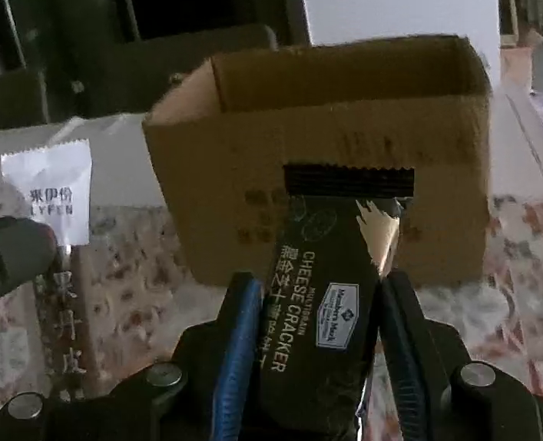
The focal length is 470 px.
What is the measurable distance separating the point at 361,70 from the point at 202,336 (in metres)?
0.344

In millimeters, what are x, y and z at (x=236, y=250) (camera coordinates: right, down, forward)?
(-27, 23, 359)

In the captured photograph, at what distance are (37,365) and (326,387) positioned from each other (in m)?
0.330

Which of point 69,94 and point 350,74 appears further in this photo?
point 69,94

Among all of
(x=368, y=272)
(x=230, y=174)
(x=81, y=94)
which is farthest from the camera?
(x=81, y=94)

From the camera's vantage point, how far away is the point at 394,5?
50.16 inches

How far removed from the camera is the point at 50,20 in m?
1.732

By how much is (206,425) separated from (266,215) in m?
0.259

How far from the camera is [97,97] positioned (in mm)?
1895

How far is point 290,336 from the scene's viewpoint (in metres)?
0.115

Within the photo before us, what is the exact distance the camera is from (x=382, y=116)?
263mm

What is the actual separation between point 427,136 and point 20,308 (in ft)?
1.297

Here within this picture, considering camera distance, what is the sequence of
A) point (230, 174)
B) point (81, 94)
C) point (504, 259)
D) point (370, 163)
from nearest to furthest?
point (370, 163), point (230, 174), point (504, 259), point (81, 94)

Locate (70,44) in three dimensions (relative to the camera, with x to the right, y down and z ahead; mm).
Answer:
(-870, -711, 1778)

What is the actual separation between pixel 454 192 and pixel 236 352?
0.230 metres

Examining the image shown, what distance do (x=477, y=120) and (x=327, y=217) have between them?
16.3 cm

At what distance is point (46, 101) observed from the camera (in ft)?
3.015

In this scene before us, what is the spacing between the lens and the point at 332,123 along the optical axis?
27.3 cm

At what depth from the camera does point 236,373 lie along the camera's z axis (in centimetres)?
8.7

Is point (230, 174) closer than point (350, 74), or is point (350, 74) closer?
point (230, 174)

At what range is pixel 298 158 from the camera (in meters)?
0.293

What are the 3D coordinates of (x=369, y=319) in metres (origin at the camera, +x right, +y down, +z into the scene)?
(0.024, 0.025, 0.115)

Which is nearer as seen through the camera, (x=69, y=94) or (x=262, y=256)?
(x=262, y=256)
